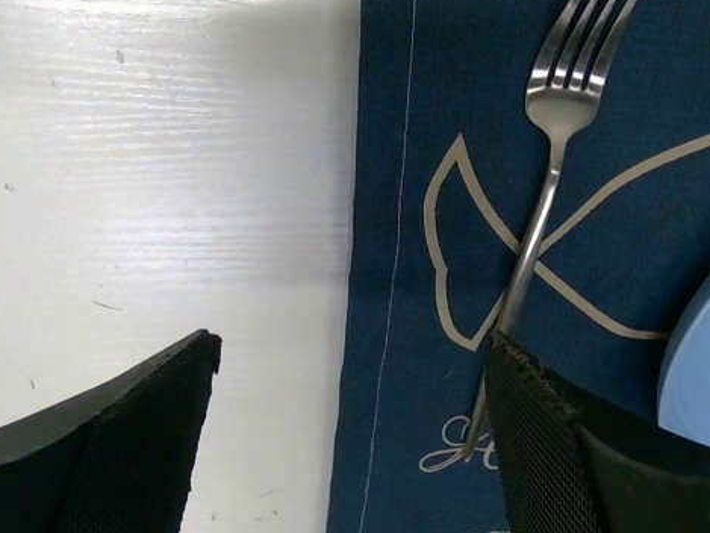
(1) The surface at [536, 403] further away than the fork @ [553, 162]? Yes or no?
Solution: No
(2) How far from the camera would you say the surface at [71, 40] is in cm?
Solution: 19.0 centimeters
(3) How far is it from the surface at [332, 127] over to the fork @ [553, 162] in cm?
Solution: 8.0 centimeters
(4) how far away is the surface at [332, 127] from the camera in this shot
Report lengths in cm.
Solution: 20.8 centimeters
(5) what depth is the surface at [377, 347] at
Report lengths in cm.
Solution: 25.5 centimeters
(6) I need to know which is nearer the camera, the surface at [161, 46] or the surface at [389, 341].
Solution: The surface at [161, 46]
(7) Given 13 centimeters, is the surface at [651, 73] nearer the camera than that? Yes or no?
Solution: No
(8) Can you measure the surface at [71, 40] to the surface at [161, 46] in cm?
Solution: 2.8 centimeters
